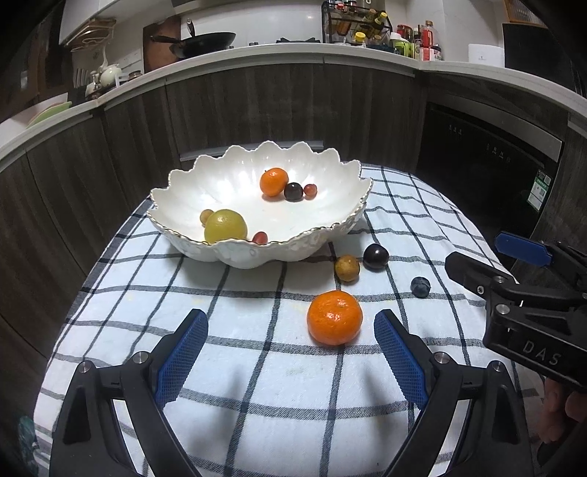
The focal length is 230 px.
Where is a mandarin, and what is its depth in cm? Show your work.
Location: (335, 313)
Opposite edges: (307, 324), (362, 311)
Apparent size = sqrt((362 - 307)^2 + (324 - 311)^2) = 57 px
Physical size ≈ 4.3 cm
Depth = focal length * physical size / apparent size = 230 * 4.3 / 57 = 17.4 cm
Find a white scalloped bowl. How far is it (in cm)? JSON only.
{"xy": [339, 191], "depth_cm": 30.9}
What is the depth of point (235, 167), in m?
0.367
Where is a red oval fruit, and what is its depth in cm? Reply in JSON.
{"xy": [259, 236], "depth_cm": 24.6}
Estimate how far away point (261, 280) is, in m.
0.229
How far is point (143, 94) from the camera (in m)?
0.583
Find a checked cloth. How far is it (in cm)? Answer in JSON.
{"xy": [270, 403], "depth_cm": 13.5}
